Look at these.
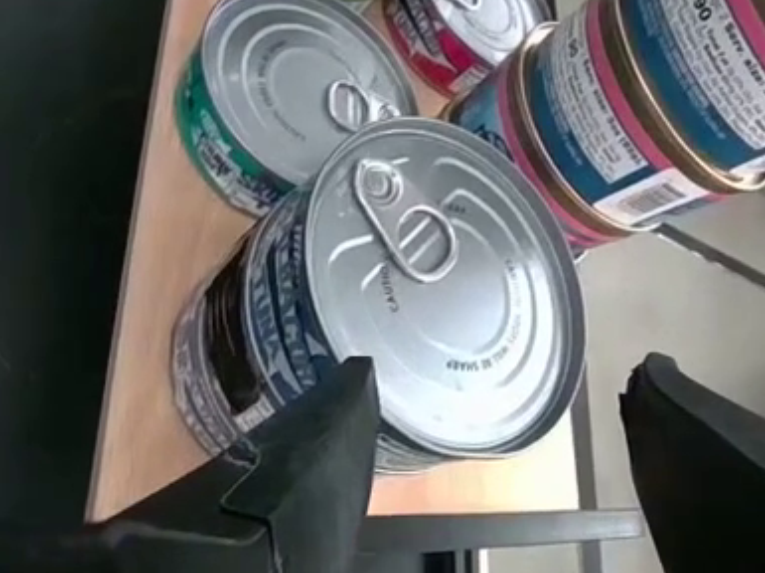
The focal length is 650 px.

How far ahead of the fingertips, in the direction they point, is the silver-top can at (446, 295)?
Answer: 48mm
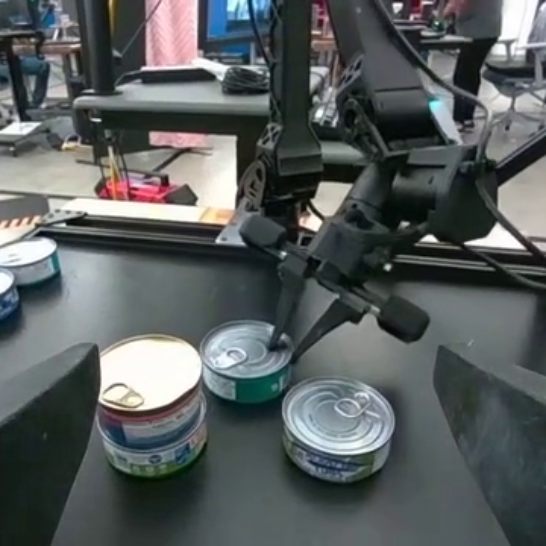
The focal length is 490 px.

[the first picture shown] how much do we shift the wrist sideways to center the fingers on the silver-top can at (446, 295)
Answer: 12mm left
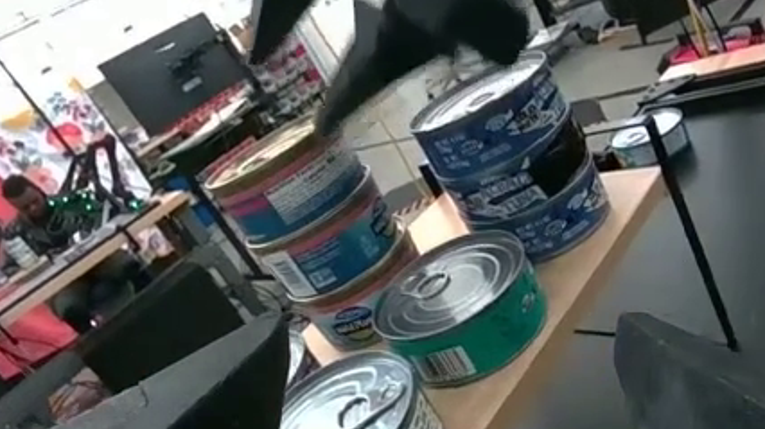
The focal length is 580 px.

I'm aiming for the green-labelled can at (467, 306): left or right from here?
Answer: right
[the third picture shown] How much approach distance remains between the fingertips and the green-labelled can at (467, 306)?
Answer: 144mm
